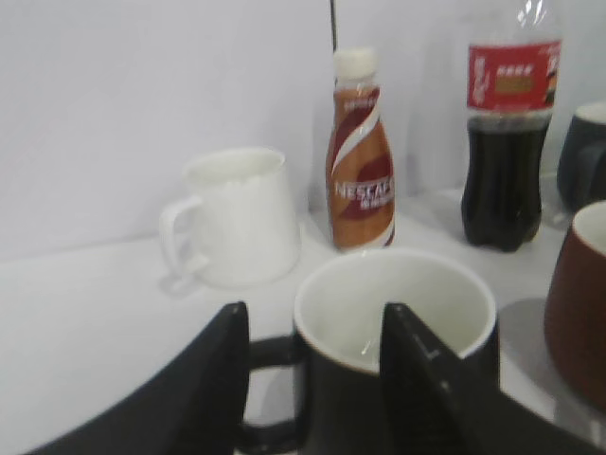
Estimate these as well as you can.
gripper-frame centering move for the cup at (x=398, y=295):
Right: 41 mm / down: 41 mm.
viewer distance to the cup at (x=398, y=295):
217 mm.
